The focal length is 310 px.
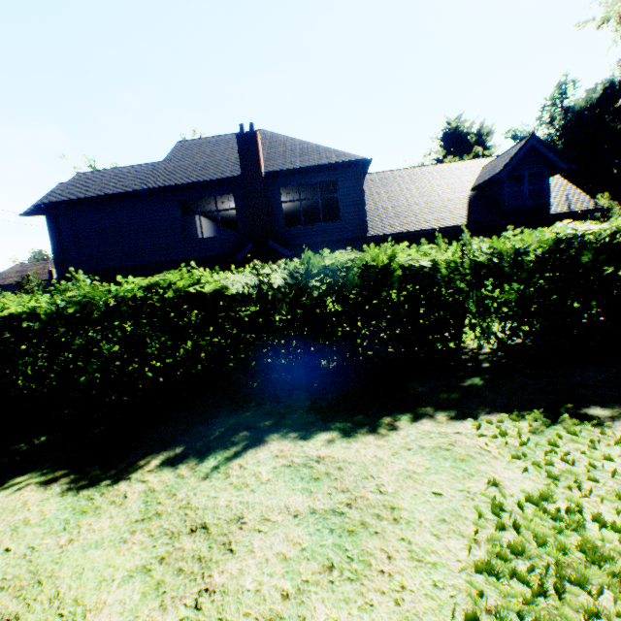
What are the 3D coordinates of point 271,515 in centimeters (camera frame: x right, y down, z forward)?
(-34, 180, 272)

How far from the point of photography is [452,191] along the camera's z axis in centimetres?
1659

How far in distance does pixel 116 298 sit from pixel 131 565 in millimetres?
4488

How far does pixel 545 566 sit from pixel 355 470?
1550 millimetres

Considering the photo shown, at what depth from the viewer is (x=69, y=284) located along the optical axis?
5844 mm

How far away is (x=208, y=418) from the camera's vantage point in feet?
15.8

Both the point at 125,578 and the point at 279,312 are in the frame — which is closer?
the point at 125,578

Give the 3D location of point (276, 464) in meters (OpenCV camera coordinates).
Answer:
(-0.38, 1.68, 3.39)

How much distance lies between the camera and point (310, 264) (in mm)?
5355

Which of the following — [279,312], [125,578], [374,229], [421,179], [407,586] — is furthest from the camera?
[421,179]

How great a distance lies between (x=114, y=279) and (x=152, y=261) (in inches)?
89.4

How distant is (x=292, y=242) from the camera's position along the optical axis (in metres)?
15.1

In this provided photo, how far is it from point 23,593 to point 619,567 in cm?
429

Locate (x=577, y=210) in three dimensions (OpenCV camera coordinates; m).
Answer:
(12.11, -4.55, 14.07)

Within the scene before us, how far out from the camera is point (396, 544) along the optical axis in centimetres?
223

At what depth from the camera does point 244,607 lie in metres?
1.99

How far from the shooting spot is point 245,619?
6.29 feet

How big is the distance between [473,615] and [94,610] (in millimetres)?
2579

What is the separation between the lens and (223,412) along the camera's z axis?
491 centimetres

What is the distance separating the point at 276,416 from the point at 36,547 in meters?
2.72

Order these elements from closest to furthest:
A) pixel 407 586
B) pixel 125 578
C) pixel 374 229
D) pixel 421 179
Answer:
pixel 407 586, pixel 125 578, pixel 374 229, pixel 421 179

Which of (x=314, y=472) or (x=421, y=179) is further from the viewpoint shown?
(x=421, y=179)

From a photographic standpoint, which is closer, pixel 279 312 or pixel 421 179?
pixel 279 312
